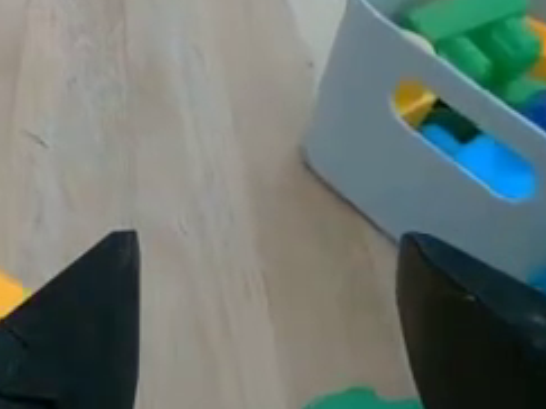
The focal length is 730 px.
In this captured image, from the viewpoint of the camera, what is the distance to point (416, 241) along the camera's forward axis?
4.20 inches

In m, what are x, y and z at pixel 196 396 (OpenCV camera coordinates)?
(-0.023, 0.057, 0.222)

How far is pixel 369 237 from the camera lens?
0.293 meters

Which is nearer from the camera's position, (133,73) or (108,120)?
(108,120)

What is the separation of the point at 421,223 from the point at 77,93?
0.146 m

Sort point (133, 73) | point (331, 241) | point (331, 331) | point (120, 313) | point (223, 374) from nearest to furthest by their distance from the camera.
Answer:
point (120, 313) < point (223, 374) < point (331, 331) < point (331, 241) < point (133, 73)

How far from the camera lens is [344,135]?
0.286 meters

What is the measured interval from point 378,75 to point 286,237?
0.069 metres

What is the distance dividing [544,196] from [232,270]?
105 millimetres

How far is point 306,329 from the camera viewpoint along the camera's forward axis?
0.252 metres

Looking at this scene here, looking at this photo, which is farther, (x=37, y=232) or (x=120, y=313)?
(x=37, y=232)

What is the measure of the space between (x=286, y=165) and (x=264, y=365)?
0.097 metres

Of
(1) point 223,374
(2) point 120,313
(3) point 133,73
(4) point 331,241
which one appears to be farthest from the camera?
(3) point 133,73

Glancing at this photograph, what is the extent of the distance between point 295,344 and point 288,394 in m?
0.019

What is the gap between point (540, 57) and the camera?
36.1 cm

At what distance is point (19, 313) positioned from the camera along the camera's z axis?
0.077 m

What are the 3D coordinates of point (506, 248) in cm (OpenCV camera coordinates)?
(8.0, 1.5, 26.0)

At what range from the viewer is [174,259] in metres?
0.253

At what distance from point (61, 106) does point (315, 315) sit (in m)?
0.129

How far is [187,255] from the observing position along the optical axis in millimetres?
257

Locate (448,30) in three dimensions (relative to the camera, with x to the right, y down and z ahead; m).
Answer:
(0.075, -0.075, 0.316)

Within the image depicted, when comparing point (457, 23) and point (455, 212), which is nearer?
point (455, 212)

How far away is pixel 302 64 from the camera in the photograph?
361 mm
